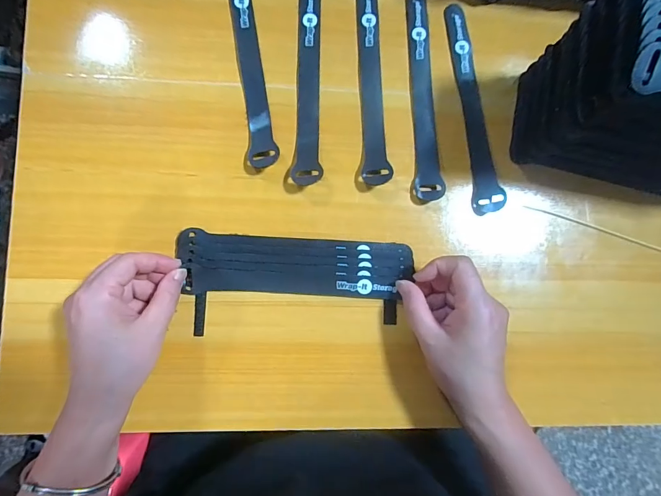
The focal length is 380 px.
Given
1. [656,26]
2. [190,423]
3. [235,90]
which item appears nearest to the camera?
[656,26]

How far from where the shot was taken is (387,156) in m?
0.345

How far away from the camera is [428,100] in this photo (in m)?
0.360

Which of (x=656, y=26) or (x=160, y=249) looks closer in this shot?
(x=656, y=26)

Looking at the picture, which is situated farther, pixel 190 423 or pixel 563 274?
pixel 563 274

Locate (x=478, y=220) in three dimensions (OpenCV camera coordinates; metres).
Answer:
(0.135, -0.025, 0.347)

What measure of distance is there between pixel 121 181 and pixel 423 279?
27.0cm

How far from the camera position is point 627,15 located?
249 mm

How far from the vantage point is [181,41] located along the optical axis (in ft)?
1.127

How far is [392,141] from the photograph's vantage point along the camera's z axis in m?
0.349

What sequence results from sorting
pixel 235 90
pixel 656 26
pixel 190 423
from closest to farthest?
1. pixel 656 26
2. pixel 190 423
3. pixel 235 90

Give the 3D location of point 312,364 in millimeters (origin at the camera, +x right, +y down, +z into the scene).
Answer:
(-16, 101, 324)

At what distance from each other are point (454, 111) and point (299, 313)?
240 millimetres

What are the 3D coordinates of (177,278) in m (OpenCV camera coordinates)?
(-0.124, 0.024, 0.301)

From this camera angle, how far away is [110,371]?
0.248m

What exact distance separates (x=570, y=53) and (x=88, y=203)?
0.414 meters

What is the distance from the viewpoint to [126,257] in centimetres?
27.3

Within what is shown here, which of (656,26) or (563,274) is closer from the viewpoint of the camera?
(656,26)

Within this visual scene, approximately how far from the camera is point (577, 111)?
10.95 inches

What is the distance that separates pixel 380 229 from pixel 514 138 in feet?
0.511

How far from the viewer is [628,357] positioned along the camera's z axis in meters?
0.362

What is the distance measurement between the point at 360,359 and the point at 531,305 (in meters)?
0.167

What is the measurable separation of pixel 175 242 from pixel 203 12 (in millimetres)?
220
